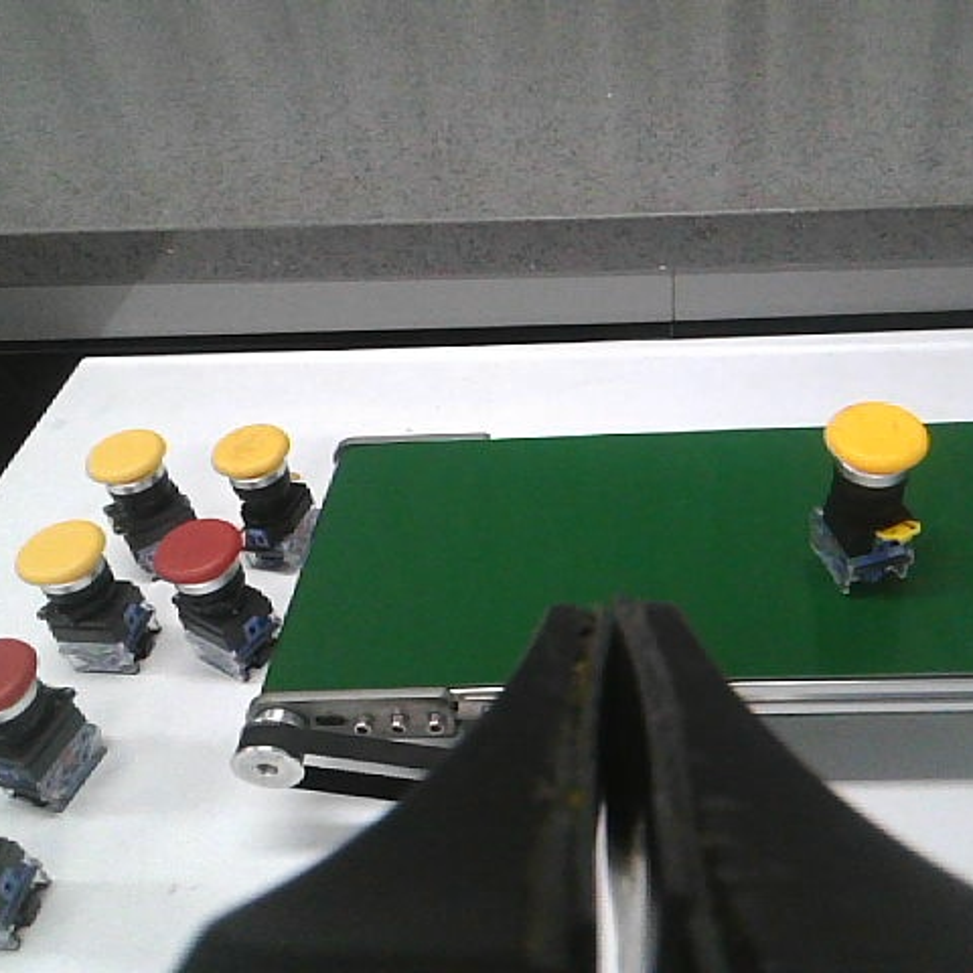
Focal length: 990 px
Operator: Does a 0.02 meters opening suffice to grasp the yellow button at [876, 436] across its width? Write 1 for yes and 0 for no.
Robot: 0
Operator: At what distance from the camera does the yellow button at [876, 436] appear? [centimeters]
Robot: 37.9
